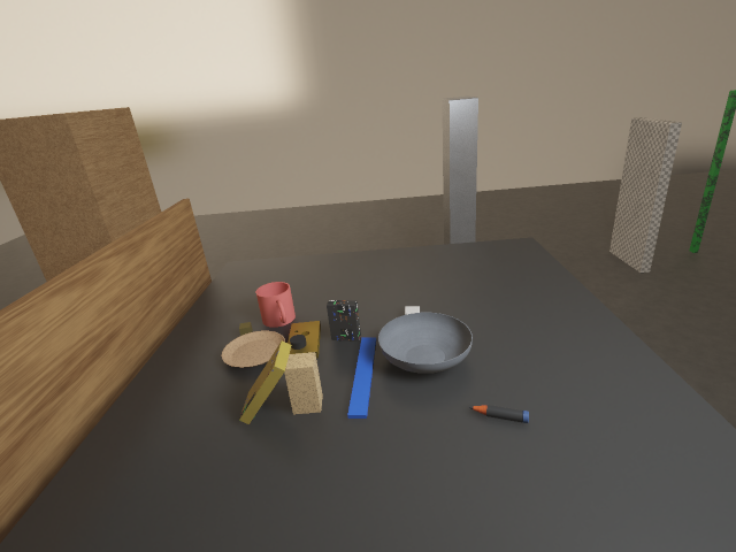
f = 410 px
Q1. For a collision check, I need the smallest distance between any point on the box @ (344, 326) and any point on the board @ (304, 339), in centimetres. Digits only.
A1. 2.6

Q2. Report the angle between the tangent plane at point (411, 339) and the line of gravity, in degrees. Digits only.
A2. 66

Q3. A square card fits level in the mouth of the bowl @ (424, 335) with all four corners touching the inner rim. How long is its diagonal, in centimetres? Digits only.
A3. 17.7

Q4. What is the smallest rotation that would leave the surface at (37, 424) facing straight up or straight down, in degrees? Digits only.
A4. 90

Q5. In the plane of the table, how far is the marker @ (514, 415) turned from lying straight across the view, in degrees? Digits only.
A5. 20

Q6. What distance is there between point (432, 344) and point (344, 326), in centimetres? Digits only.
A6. 19.0

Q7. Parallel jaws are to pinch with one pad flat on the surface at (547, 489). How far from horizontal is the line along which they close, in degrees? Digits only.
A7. 90

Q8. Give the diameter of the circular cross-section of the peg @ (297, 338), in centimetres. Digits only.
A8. 3.3

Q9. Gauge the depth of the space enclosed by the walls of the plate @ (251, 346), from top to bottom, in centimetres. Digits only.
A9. 1.2

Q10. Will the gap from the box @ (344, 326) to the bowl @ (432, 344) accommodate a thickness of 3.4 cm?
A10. Yes

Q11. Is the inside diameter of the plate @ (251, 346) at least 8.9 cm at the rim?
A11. Yes

